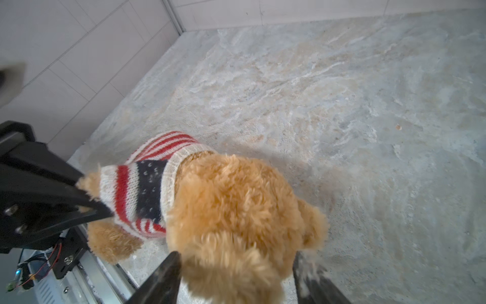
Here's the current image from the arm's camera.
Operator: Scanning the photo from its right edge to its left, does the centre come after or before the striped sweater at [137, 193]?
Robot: before
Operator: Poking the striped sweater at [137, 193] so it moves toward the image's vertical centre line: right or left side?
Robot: left
